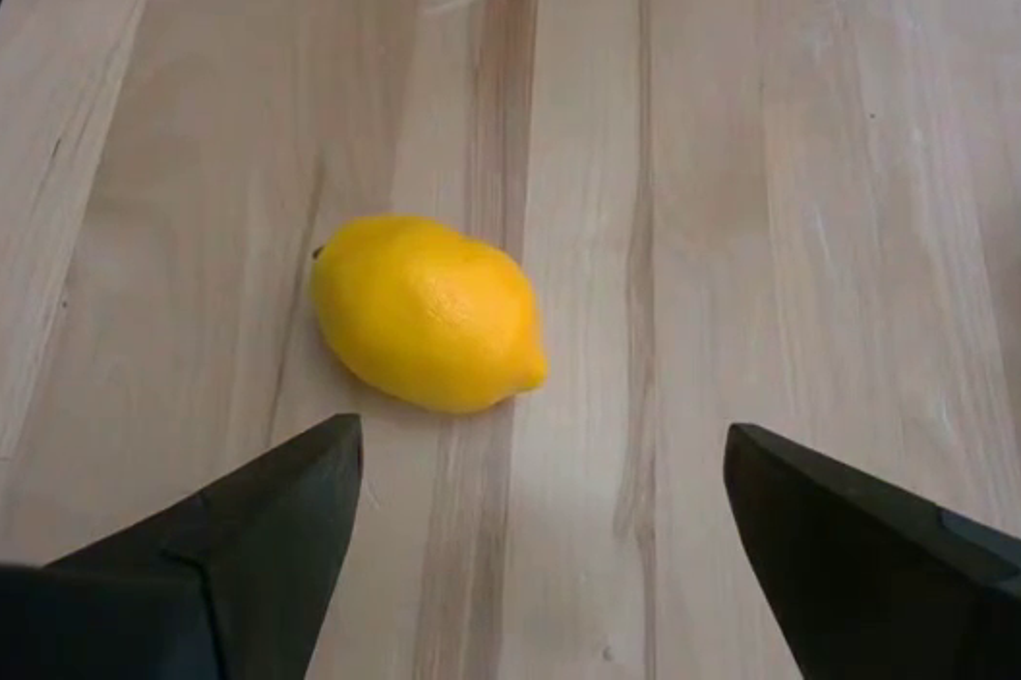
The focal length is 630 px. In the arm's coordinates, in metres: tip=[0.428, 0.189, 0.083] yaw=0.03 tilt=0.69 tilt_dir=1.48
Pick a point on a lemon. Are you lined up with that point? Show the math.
Lemon: pixel (422, 294)
Spot straight below the gripper: (498, 487)
Gap right in the image ≈ -0.024 m
Gap up in the image ≈ 0.042 m
Image right, in the arm's axes = (cos(yaw), sin(yaw)) = (cos(0.03), sin(0.03)) = (1.000, 0.030)
Image up, in the arm's axes = (-sin(yaw), cos(yaw)) = (-0.030, 1.000)
Move = gap right × image right + gap up × image up = -0.024 × (1.000, 0.030) + 0.042 × (-0.030, 1.000) = (-0.025, 0.041) m
Target = tip + move = (0.428, 0.189) + (-0.025, 0.041) = (0.403, 0.230) m
Distance to move = √((-0.025)² + 0.041²) = 0.048 m
Lined up (within 0.02 m)? 0.048 ≥ 0.02, so no
